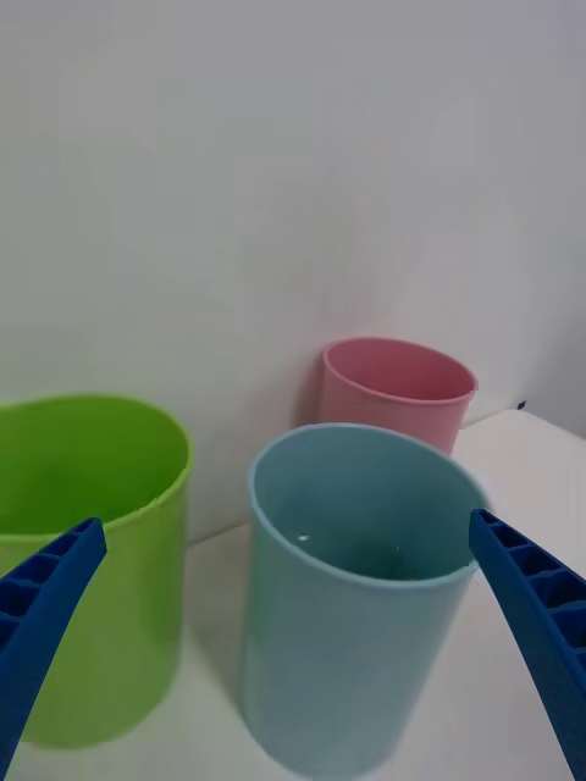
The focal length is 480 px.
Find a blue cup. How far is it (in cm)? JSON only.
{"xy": [354, 586], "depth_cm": 25.4}
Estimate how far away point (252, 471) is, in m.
0.325
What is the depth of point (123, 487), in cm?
41.8
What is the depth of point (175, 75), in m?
0.335
